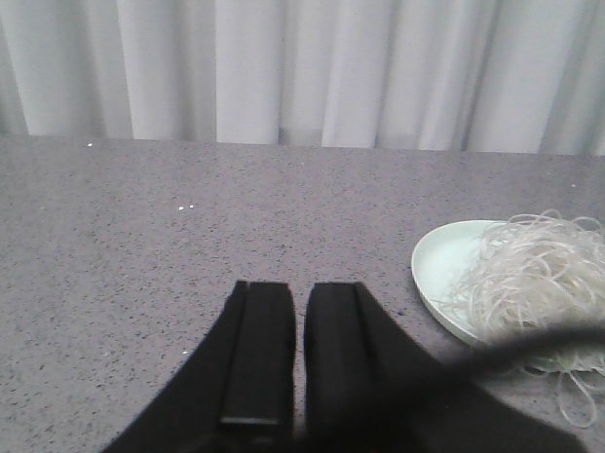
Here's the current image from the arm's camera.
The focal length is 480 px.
real distance the surface at (248, 311) to the surface at (148, 256) (metres)	0.393
Euclidean distance the surface at (242, 384) to the surface at (265, 270) (metres)	0.379
depth reading for the surface at (148, 256) (metres)	0.468
range to the surface at (248, 311) (metres)	0.099
camera-to-surface at (213, 195) distance (metres)	0.573
